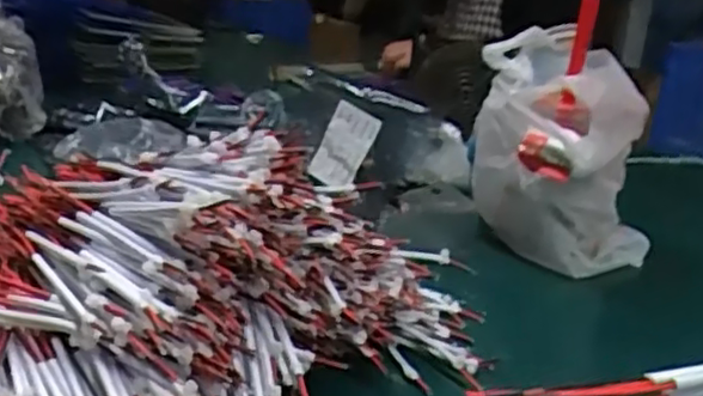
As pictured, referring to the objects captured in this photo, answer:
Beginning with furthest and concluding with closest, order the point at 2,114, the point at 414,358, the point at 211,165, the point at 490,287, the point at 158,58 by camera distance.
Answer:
the point at 158,58 > the point at 2,114 > the point at 490,287 > the point at 414,358 > the point at 211,165

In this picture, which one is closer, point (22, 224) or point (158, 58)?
point (22, 224)

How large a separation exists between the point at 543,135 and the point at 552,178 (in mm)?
35

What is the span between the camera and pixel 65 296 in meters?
0.341

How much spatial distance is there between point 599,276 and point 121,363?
444 mm

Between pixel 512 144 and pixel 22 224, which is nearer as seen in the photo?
pixel 22 224

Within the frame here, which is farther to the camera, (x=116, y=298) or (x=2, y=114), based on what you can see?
(x=2, y=114)

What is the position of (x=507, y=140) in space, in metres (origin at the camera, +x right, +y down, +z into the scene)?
(0.129, -0.047, 0.648)

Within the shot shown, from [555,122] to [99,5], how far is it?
70.0cm

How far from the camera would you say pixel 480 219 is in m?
0.670

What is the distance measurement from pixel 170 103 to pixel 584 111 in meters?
0.536

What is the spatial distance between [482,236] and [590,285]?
0.097m

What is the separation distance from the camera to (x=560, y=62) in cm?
72.4

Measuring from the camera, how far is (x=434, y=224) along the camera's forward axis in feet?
2.157

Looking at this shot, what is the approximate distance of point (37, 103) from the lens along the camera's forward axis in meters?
0.856

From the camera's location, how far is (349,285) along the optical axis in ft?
1.508

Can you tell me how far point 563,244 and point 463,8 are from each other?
831 millimetres

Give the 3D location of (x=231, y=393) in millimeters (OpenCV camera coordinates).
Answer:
(-53, 86, 343)

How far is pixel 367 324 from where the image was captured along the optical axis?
45.7 centimetres

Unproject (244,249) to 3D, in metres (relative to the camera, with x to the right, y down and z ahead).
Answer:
(-0.047, 0.023, 0.343)

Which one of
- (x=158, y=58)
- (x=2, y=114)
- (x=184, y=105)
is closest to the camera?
(x=2, y=114)

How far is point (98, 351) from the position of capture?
0.328 metres

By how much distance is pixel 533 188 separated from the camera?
0.624 metres
